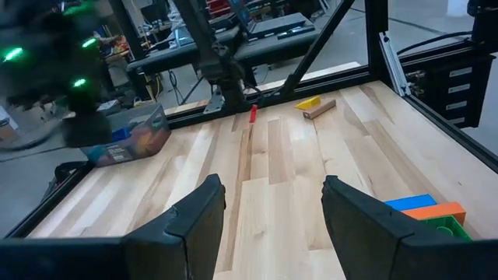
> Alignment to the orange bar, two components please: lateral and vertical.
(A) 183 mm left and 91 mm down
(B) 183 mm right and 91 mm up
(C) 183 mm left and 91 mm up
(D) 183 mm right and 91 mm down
D
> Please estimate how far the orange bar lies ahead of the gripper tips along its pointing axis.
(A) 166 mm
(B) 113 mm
B
